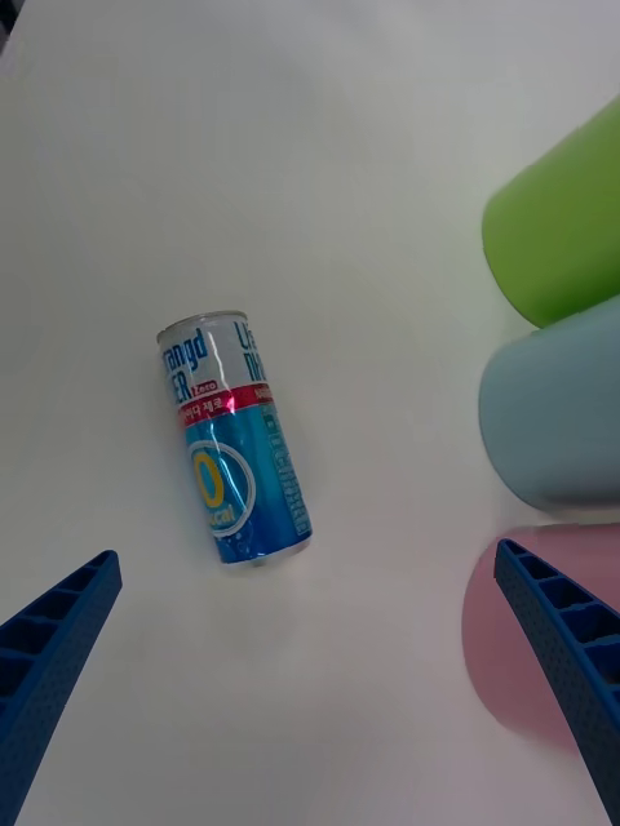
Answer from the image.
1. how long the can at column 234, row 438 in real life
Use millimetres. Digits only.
129
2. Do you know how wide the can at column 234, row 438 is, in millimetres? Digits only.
50
